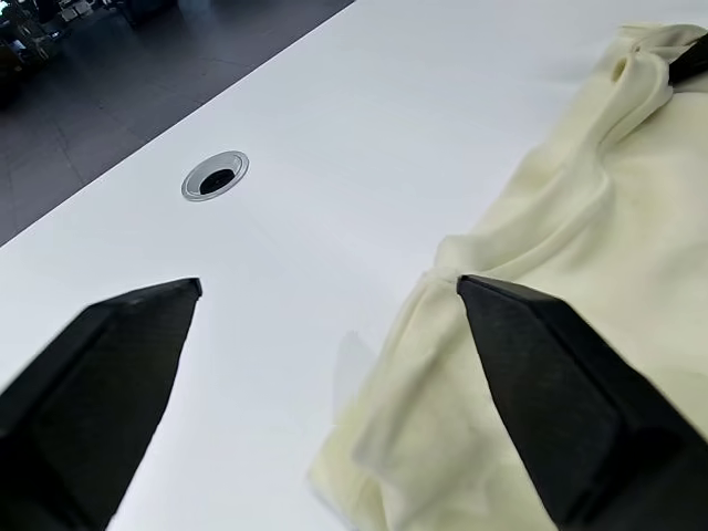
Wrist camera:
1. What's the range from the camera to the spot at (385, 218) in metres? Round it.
It's 0.21 m away.
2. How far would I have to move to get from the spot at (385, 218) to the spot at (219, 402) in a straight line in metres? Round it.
Just about 0.14 m.
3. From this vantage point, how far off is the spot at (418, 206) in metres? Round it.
It's roughly 0.20 m from the lens.
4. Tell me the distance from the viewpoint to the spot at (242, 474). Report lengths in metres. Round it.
Close to 0.14 m.
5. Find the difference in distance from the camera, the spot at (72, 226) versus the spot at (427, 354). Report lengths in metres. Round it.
Around 0.16 m, I think.
